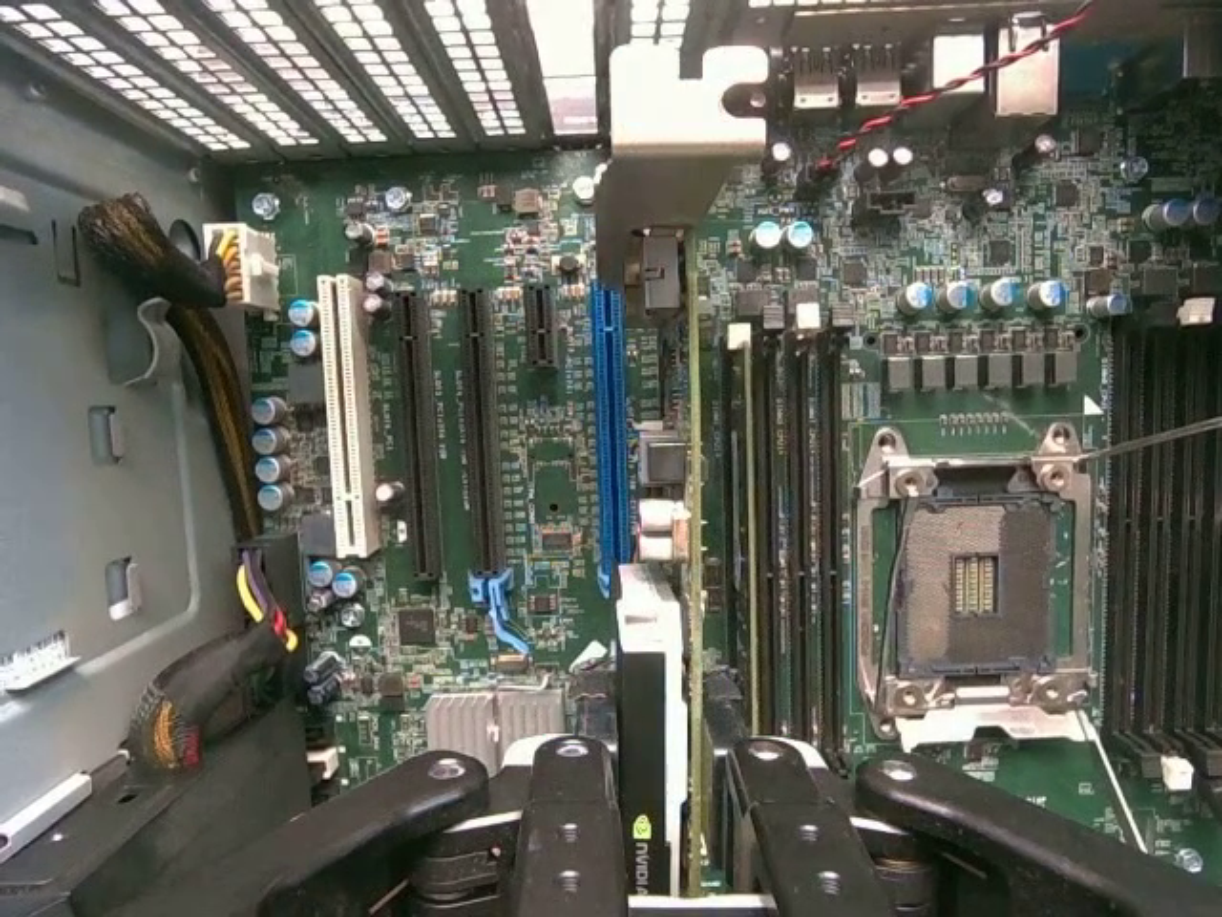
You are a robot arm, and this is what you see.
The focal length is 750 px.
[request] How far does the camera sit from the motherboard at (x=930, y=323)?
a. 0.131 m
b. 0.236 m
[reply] b
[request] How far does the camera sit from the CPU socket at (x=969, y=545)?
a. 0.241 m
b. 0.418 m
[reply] a
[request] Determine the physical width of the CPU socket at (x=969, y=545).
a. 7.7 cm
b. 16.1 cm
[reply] a
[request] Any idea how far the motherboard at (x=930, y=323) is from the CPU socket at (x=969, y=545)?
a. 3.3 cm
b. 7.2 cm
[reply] b
